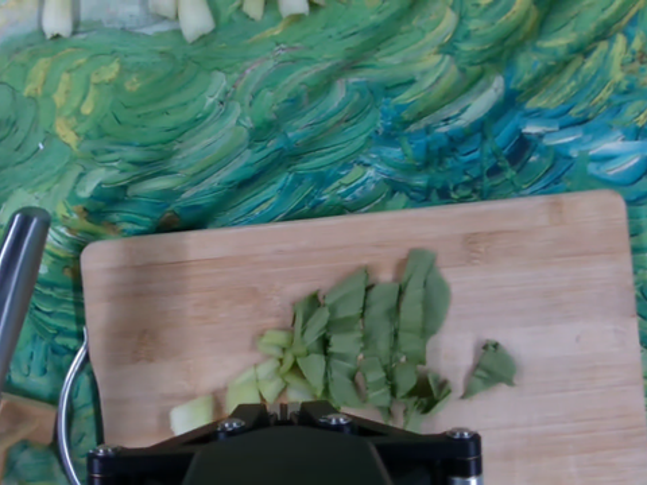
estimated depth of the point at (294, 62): 0.394 metres
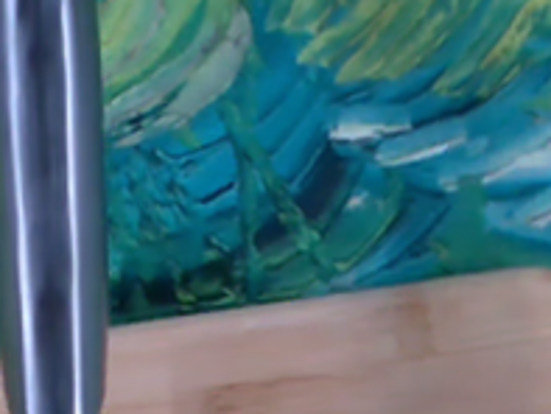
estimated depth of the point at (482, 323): 0.251 metres
